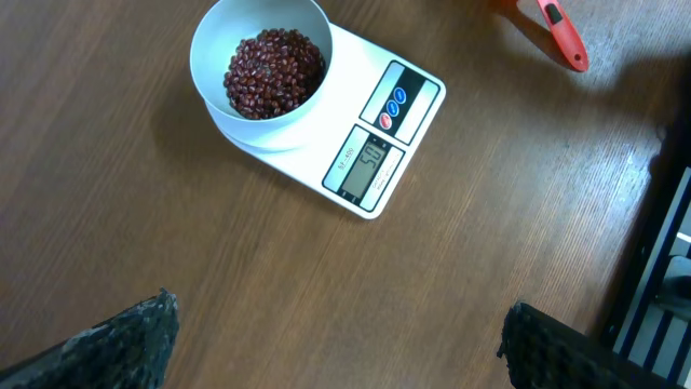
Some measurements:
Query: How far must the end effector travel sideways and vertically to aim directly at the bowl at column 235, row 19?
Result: 9.8 cm to the left, 7.6 cm up
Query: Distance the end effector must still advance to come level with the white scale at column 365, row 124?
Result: 26.1 cm
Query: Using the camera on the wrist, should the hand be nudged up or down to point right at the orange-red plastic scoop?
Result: Up
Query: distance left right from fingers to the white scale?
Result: 1.9 cm to the right
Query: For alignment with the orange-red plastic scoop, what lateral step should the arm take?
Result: 21.2 cm to the right
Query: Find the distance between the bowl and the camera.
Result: 31.1 cm
